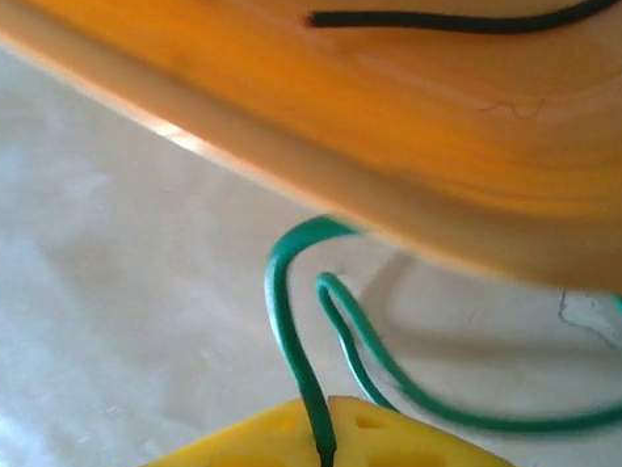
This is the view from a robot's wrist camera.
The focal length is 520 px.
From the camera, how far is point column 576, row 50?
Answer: 100 millimeters
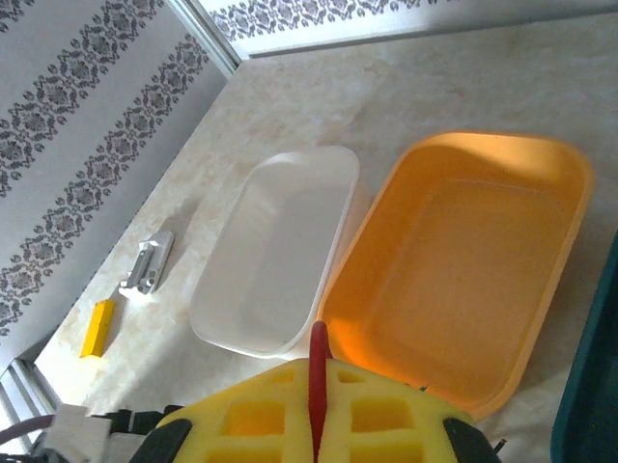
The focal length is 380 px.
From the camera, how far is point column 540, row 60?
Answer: 433 millimeters
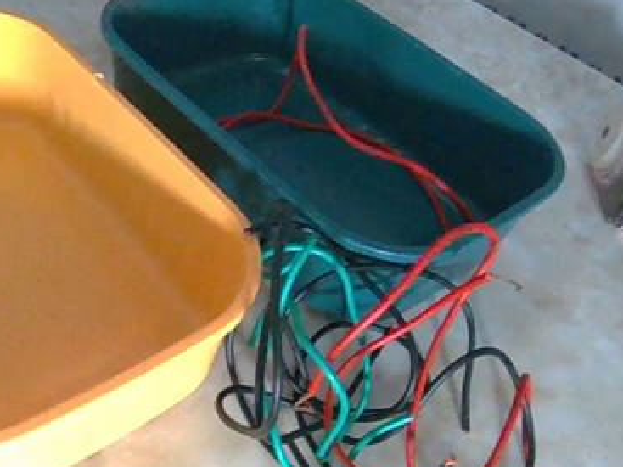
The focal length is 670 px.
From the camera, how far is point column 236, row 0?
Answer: 443 millimeters
